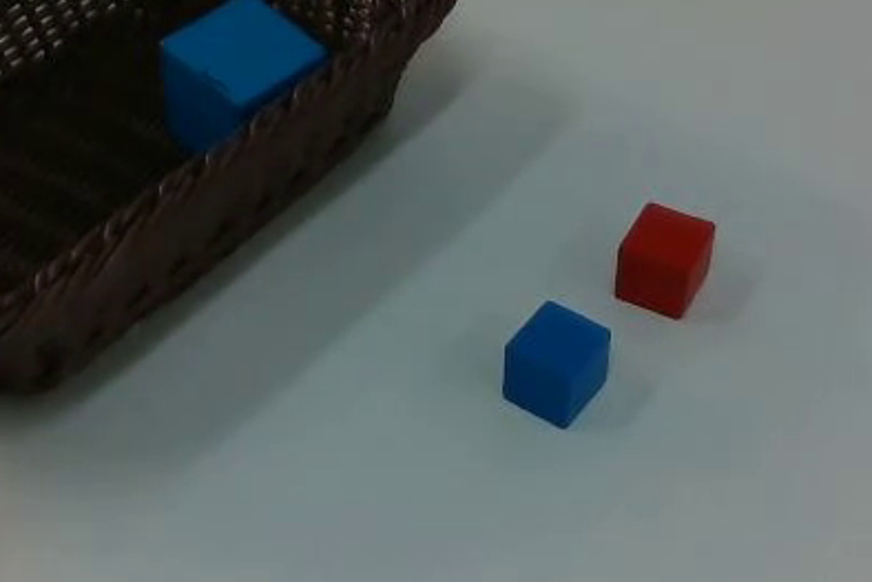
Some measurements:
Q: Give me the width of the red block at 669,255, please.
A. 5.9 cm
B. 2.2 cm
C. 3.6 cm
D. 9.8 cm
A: C.
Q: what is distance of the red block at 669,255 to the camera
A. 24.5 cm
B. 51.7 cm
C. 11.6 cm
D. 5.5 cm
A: B.
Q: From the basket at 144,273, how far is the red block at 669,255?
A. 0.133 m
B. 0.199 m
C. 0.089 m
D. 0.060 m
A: B.
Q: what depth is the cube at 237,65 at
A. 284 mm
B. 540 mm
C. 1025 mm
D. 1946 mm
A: B.
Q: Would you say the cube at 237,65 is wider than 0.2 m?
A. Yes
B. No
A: B.
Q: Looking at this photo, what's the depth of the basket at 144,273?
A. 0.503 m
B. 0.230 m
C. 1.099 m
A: A.
